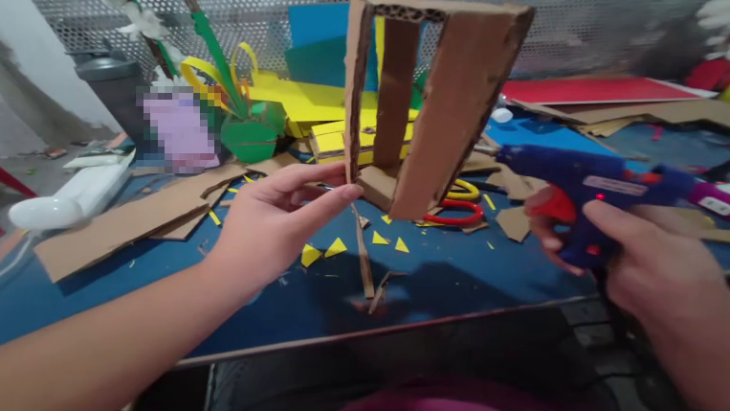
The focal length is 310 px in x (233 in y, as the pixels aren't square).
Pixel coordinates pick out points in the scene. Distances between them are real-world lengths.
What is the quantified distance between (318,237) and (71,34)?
0.54 metres

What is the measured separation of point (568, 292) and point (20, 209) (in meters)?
0.57

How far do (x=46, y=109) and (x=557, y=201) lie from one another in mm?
1921

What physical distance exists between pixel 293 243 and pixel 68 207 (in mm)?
288

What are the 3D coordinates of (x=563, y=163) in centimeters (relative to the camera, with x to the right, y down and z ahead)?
(11.2, -3.3, 18.5)

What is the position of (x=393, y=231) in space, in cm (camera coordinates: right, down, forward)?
(2.9, 3.6, 35.5)

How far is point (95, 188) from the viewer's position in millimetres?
358

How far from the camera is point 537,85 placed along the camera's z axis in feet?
1.96

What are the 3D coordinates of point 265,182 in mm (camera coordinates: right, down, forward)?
(-80, -24, 236)

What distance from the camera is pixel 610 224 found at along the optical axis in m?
0.19

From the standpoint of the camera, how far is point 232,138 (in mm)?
407

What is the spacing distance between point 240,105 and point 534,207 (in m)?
0.37

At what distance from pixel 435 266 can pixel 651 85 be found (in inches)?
26.58

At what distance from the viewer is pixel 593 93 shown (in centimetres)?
58.0

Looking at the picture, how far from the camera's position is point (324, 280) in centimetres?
30.4

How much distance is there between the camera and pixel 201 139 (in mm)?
411

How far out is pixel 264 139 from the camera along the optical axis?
1.370ft

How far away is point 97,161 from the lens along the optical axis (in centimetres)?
41.5
